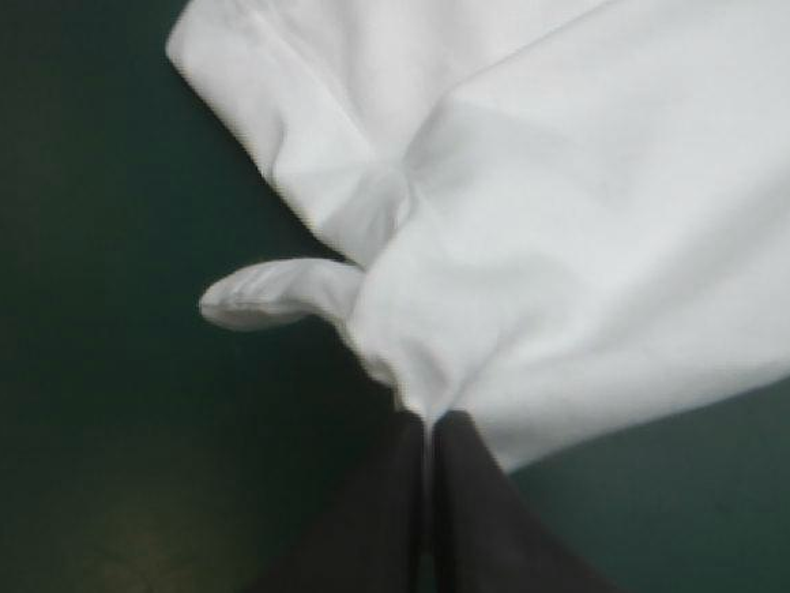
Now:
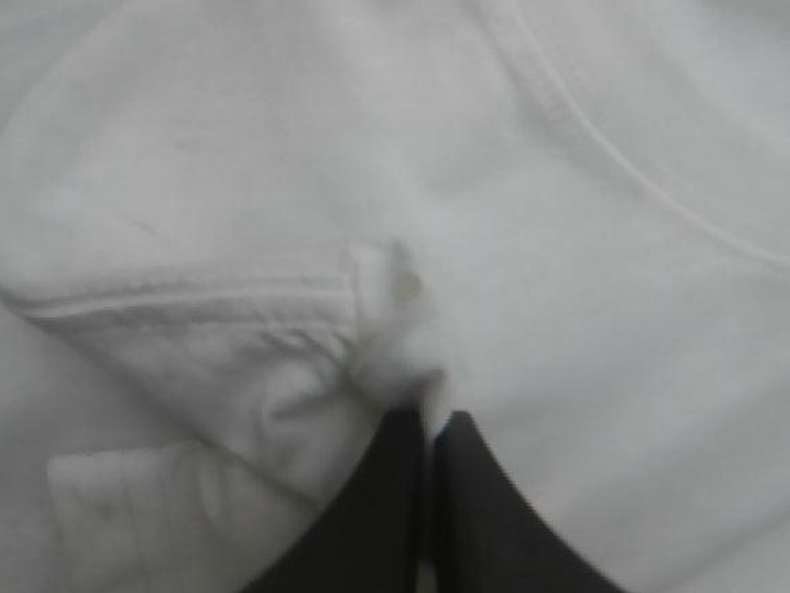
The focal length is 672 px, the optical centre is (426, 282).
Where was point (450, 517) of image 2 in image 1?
on the gripper
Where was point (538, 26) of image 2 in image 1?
out of view
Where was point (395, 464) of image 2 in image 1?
on the gripper
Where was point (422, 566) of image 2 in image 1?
on the gripper
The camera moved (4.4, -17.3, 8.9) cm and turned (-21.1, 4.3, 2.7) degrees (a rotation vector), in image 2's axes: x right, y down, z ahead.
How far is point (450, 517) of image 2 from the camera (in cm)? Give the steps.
Match in image 1: it moves with the camera, so can't triangulate
Depth by eye ≈ 8.7 cm
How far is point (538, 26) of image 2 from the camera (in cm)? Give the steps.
Match in image 1: out of view, so can't triangulate
Depth by eye ≈ 12.0 cm
